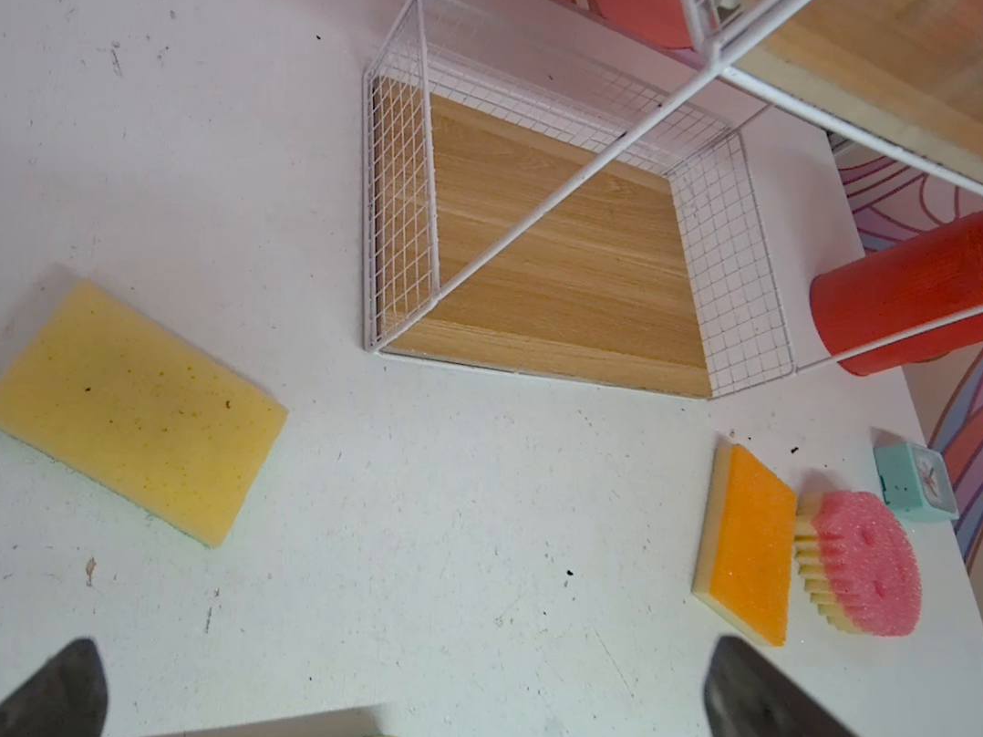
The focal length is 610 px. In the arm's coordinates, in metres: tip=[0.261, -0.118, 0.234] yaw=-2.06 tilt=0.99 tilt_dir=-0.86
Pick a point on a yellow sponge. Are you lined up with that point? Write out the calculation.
Yellow sponge: pixel (134, 407)
Going straight down, the gripper lands at: (162, 640)
Error right in the image ≈ -0.029 m
Error up in the image ≈ 0.090 m
Image right, in the arm's axes = (cos(yaw), sin(yaw)) = (cos(-2.06), sin(-2.06)) = (-0.470, -0.883)
Image up, in the arm's axes = (-sin(yaw), cos(yaw)) = (0.883, -0.470)
Move = error right · image right + error up · image up = -0.029 · (-0.470, -0.883) + 0.090 · (0.883, -0.470) = (0.093, -0.017) m
New position = tip + move = (0.261, -0.118) + (0.093, -0.017) = (0.354, -0.135) m
Distance to move = √(0.093² + (-0.017)²) = 0.095 m
Lined up (within 0.02 m)? 0.095 ≥ 0.02, so no
